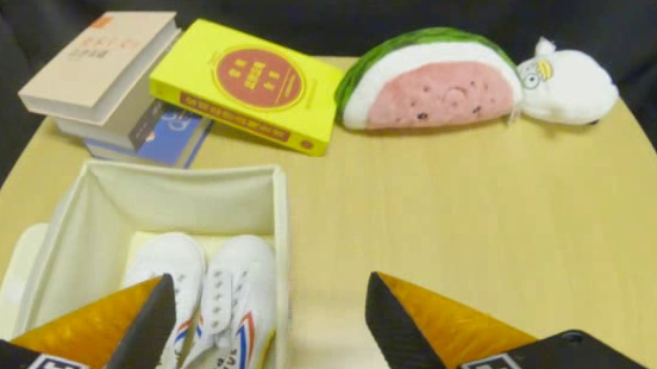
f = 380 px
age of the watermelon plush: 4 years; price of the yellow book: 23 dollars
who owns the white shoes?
i can't tell from the photo who they belong to.
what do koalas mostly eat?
koalas mostly eat eucalyptus leaves.
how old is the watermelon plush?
4 years
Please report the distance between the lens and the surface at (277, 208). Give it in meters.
0.301 m
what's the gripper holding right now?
it doesn't look like it's holding anything.
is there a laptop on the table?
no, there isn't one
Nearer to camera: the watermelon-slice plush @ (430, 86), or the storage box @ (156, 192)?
The storage box
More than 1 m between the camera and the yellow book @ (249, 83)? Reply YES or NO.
NO
